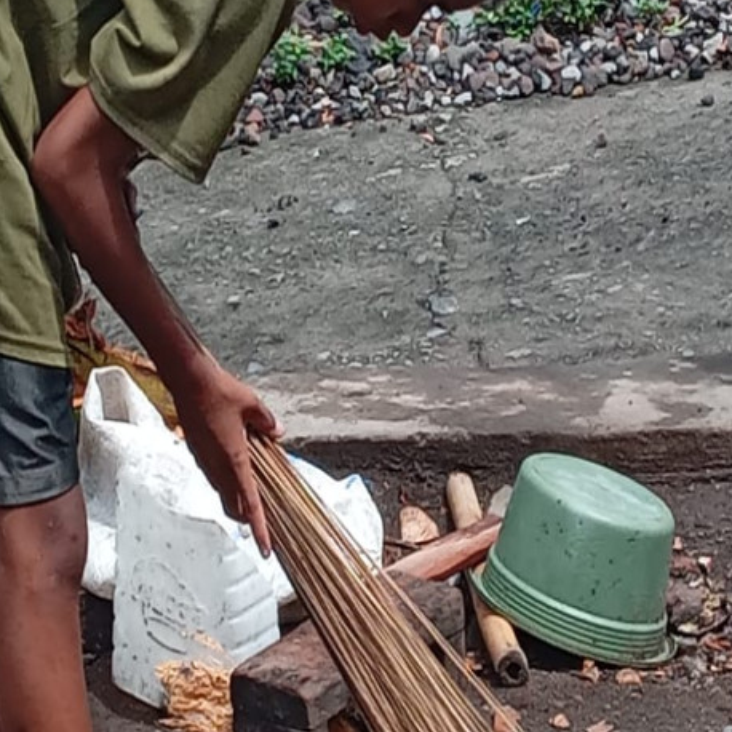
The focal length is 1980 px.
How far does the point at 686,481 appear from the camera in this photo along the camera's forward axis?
3909 millimetres

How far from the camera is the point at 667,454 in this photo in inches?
153

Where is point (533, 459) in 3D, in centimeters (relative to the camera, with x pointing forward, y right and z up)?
(352, 30, -17)

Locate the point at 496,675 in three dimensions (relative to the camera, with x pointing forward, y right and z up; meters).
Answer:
(3.42, 0.22, -0.53)

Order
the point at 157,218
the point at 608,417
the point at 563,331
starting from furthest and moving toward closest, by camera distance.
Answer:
the point at 157,218 > the point at 563,331 > the point at 608,417

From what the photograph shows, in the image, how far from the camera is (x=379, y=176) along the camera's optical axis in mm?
6102

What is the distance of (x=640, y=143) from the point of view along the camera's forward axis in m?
6.13

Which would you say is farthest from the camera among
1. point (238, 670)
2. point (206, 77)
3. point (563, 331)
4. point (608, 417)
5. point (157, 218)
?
point (157, 218)

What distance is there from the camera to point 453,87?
6654mm

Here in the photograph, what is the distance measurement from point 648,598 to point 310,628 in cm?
60

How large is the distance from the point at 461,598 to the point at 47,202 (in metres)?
1.37

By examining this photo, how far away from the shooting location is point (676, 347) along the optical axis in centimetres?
471

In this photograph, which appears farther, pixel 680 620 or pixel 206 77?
pixel 680 620

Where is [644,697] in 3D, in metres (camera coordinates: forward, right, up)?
(3.38, 0.48, -0.57)

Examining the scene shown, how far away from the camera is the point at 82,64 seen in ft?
7.48

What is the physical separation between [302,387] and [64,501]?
5.60 feet

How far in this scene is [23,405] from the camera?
240cm

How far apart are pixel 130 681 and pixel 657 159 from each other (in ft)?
10.2

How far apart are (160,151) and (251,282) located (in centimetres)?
332

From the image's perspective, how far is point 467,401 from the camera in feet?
13.2

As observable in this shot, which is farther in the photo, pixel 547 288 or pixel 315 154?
pixel 315 154

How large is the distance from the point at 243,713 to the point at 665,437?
113 centimetres
